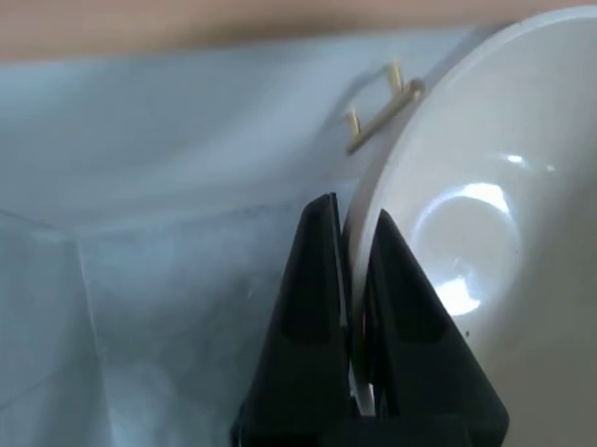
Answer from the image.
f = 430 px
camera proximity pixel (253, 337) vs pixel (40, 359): Pixel (40, 359).
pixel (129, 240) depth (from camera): 0.890 metres.
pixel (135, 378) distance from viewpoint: 0.868 metres.
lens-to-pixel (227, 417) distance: 0.914 metres.
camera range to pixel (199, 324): 0.908 metres.
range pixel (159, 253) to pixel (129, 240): 0.065 metres.
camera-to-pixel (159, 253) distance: 0.905 metres.
